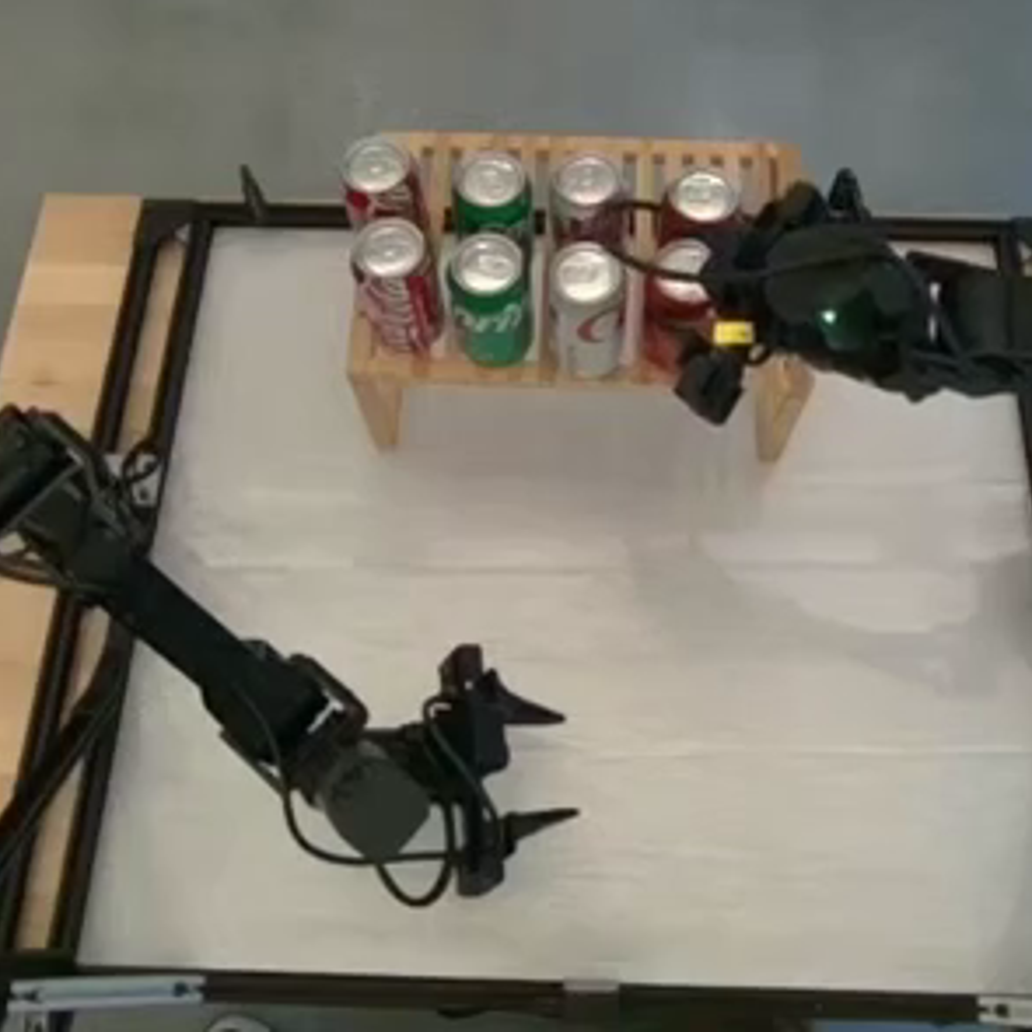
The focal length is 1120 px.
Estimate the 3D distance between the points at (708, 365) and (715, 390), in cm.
1.9
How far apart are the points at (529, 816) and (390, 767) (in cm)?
15.7
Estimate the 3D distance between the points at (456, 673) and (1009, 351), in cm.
47.7
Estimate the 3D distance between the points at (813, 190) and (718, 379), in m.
0.15
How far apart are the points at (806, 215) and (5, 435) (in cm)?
54.3
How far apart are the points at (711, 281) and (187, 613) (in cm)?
40.3
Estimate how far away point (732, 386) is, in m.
0.80
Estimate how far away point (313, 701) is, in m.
0.79
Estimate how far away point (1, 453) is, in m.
0.67
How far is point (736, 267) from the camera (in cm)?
73.0
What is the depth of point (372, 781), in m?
0.73
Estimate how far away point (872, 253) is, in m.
0.65
